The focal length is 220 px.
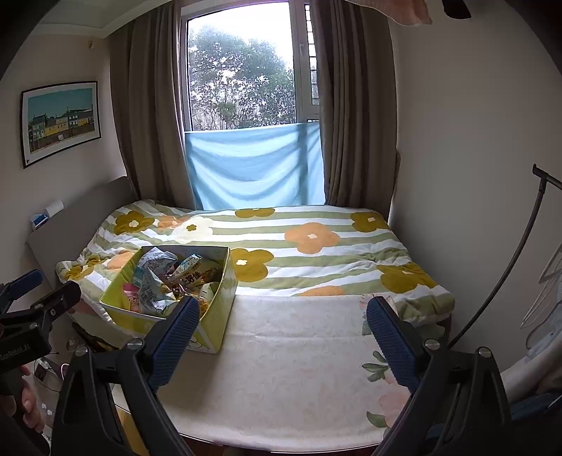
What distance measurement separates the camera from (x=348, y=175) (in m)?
1.44

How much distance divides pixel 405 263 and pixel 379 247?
175 mm

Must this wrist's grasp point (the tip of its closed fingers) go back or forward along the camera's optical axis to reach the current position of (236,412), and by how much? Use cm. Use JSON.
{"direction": "forward", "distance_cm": 16.6}

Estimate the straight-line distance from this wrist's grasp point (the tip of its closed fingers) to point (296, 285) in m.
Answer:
0.74

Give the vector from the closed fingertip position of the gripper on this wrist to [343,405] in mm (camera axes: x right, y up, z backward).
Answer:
(112, -270, -168)

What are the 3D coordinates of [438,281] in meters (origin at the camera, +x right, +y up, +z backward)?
(0.781, -0.209, -0.856)

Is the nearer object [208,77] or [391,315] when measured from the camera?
[391,315]

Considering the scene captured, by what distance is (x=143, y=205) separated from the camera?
1.40m

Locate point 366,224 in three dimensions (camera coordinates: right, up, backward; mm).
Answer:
(506, 87, -1215)

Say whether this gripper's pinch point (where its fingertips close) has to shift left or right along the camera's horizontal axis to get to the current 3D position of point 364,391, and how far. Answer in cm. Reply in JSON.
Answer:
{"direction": "right", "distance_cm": 15.6}

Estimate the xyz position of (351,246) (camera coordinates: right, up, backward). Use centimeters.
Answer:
(35.1, -3.8, -105.8)

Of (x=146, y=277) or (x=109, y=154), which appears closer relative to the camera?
(x=146, y=277)

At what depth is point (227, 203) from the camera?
5.745 ft

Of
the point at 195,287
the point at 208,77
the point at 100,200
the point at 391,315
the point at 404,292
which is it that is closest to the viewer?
the point at 391,315

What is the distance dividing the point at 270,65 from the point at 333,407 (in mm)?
1861

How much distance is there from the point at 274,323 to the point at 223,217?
3.338ft

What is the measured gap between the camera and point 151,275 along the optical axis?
0.39 m

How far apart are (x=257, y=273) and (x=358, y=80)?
1329mm

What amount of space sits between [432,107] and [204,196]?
1762mm

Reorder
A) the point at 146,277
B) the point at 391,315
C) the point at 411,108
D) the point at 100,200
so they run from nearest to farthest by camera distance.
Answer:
the point at 391,315 < the point at 146,277 < the point at 411,108 < the point at 100,200

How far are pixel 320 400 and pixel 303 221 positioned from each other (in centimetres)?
105.2

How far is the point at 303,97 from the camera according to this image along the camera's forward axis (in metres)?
1.33

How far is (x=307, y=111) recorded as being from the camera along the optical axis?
1.38 m

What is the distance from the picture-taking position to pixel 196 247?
56.3 cm

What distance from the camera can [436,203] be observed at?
0.88m

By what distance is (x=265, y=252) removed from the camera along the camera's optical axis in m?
1.06

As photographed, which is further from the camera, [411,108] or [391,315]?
[411,108]
